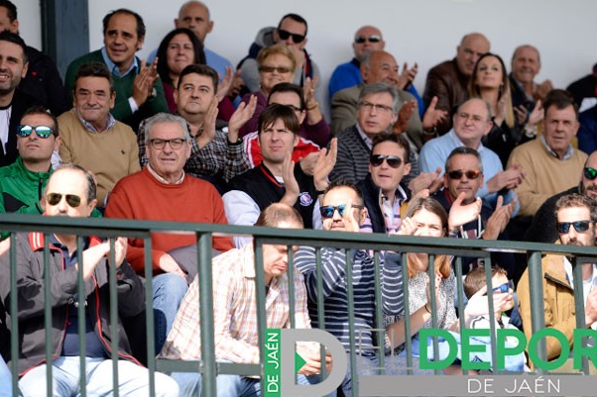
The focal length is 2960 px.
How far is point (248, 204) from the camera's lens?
16.8 m

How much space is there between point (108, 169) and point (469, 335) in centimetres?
538

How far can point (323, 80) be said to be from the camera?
22.8 metres

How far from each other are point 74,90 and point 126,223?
7370 mm

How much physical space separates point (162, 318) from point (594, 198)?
5342 millimetres

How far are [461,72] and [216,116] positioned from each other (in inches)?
172

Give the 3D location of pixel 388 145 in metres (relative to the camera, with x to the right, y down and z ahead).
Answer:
(0.54, -0.32, 17.87)

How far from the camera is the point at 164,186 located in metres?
16.2

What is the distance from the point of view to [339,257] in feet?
43.9

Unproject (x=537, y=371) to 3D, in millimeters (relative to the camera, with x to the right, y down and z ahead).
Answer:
(987, 718, 12235)

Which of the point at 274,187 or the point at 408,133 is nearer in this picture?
the point at 274,187

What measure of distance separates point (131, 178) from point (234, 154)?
1.97 metres

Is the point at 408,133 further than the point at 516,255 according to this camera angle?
Yes

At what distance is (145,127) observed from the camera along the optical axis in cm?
1703

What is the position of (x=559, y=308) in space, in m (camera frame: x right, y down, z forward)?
(1.26, 0.53, 14.25)

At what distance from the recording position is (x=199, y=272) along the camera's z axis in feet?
35.6

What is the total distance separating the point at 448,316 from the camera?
1395 cm

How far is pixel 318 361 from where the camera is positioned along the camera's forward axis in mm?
12433

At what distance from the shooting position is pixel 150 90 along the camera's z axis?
18781mm

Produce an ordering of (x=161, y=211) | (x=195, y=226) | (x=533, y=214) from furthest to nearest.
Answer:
(x=533, y=214)
(x=161, y=211)
(x=195, y=226)

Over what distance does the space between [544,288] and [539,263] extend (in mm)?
2211

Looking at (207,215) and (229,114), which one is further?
(229,114)

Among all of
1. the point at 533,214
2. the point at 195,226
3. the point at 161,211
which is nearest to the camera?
the point at 195,226
